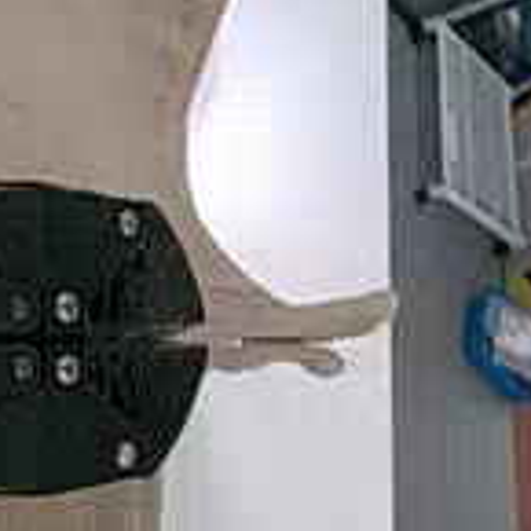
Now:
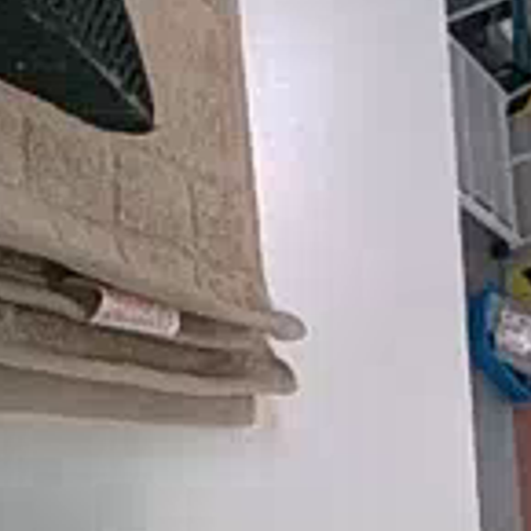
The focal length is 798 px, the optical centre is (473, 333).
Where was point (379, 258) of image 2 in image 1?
[296, 433]
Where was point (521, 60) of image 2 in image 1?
[528, 53]
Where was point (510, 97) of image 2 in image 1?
[515, 93]
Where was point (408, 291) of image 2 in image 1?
[328, 458]
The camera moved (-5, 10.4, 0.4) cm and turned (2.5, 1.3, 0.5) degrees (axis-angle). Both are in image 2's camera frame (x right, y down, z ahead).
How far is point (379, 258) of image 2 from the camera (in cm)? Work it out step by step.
In image 1: (296, 433)
Lens distortion: small
Without the rotation = (296, 433) rotated by (-2.5, -1.3, -0.5) degrees = (277, 471)
Shift in y = 471 - 258 = 213 px
Pixels from centre = 471 - 333 = 138 px
Depth = (focal length × move down - pixels from centre × move ahead) / shift = (798 × 10.4 - 138 × 0.4) / 213 = (8299.2 - 55.2) / 213 = 8244 / 213 = 38.7 cm
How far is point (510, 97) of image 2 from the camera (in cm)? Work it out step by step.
In image 1: (515, 93)
Lens distortion: small
Without the rotation = (515, 93) rotated by (-2.5, -1.3, -0.5) degrees = (495, 130)
Shift in y = 130 - 97 = 33 px
Pixels from centre = 130 - 333 = -203 px
Depth = (focal length × move down - pixels from centre × move ahead) / shift = (798 × 10.4 - (-203) × 0.4) / 33 = (8299.2 - (-81.2)) / 33 = 8380.4 / 33 = 254.0 cm
